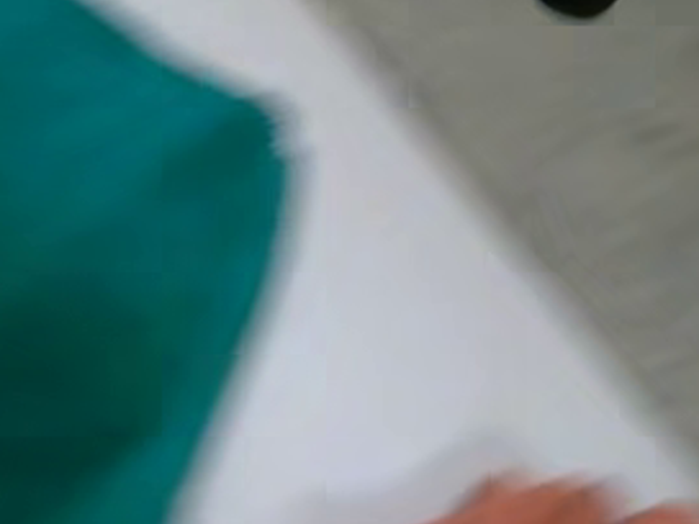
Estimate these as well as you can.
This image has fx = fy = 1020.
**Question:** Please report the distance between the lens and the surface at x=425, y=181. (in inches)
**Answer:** 23.2 inches.

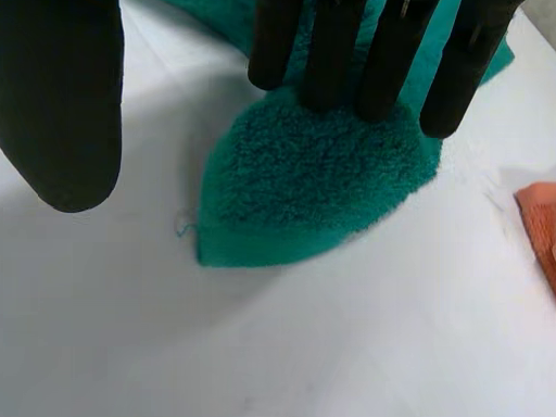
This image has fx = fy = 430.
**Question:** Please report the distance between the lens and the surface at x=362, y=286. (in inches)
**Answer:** 7.1 inches.

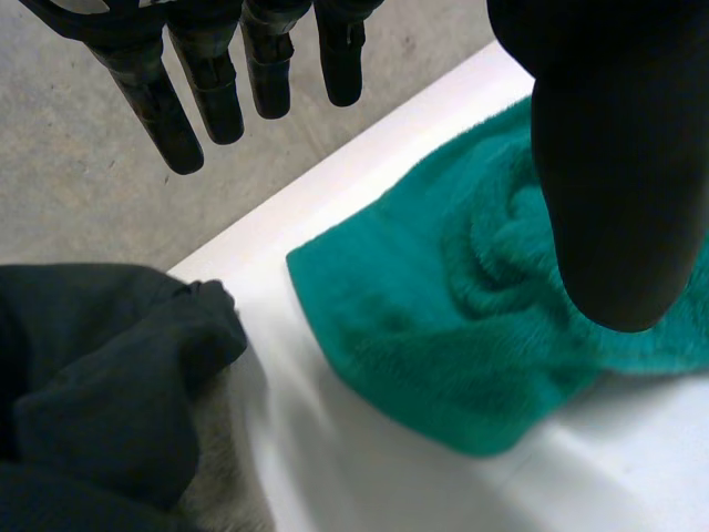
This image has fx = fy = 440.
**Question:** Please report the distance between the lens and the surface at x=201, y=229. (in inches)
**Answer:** 24.3 inches.

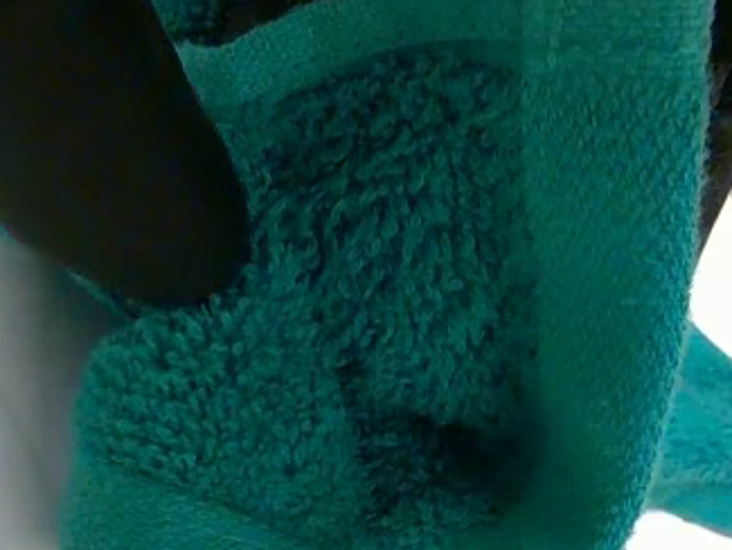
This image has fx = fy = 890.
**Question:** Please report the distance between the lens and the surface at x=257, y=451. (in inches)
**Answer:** 4.1 inches.

